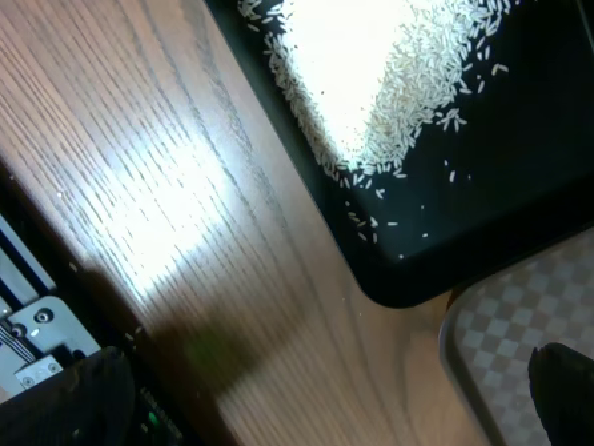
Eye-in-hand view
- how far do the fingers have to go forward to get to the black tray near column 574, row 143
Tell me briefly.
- Approximately 6.9 inches.
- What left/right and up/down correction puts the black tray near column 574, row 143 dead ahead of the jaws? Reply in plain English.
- 5.7 inches to the right and 0.0 inches up in the end effector's frame.
